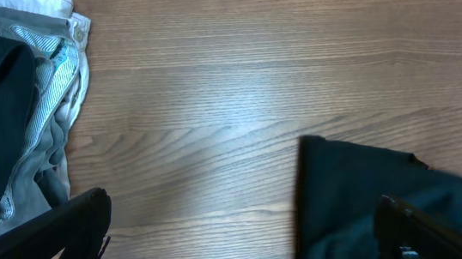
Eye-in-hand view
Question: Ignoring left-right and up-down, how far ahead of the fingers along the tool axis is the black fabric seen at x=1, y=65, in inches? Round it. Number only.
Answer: 7

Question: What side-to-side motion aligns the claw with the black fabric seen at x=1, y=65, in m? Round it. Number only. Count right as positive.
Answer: -0.22

